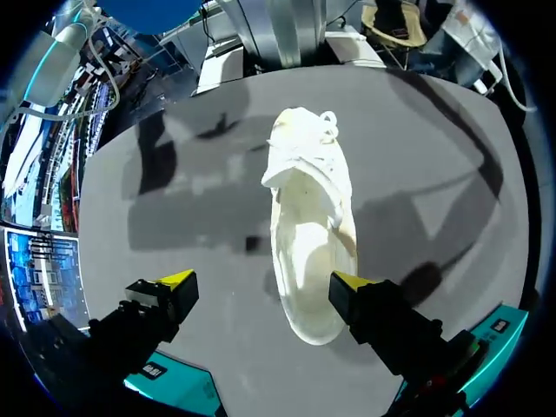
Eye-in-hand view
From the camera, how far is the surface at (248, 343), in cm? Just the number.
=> 24.3
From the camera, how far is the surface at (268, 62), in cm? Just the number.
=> 56.8
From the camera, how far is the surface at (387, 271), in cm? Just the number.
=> 22.1
